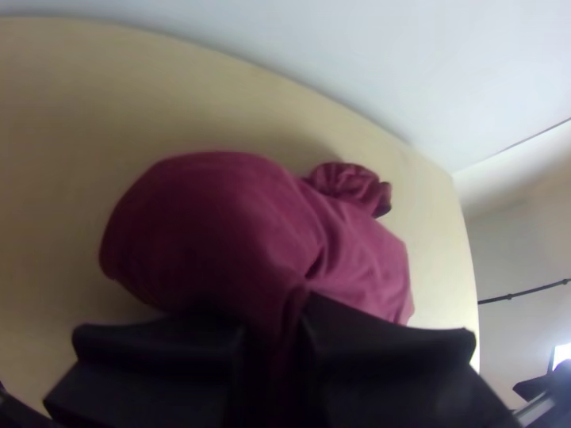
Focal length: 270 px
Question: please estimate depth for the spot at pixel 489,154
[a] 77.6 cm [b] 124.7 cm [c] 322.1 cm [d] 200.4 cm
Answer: [a]

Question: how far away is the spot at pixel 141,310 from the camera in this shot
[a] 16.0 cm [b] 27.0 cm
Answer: [a]

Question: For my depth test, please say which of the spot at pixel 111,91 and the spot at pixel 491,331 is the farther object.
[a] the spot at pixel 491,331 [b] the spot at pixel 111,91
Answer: [a]

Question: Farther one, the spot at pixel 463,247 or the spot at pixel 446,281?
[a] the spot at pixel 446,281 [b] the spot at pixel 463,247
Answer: [b]

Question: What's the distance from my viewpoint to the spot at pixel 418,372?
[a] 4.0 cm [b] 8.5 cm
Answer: [a]

